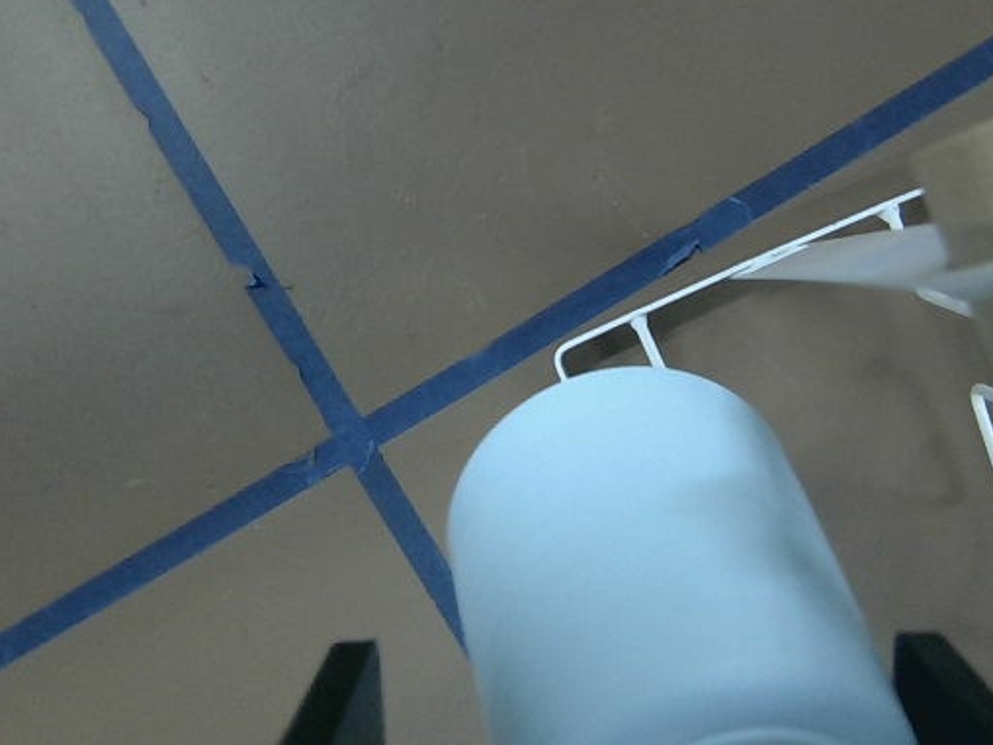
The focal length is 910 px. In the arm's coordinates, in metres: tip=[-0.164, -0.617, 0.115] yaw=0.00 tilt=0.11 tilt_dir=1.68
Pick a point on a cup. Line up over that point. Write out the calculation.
Cup: pixel (681, 593)
Where the gripper would land: (631, 663)
Gap right in the picture: about 0.006 m
Gap up in the picture: about 0.021 m
Picture right, in the arm's axes = (cos(yaw), sin(yaw)) = (cos(0.00), sin(0.00)) = (1.000, 0.000)
Picture up, in the arm's axes = (-sin(yaw), cos(yaw)) = (0.000, 1.000)
Move = gap right * picture right + gap up * picture up = 0.006 * (1.000, 0.000) + 0.021 * (0.000, 1.000) = (0.006, 0.021) m
New position = tip + move = (-0.164, -0.617) + (0.006, 0.021) = (-0.158, -0.596) m
Distance to move = sqrt(0.006^2 + 0.021^2) = 0.022 m
Lined up before the move (within 0.02 m)? 0.022 >= 0.02, so no
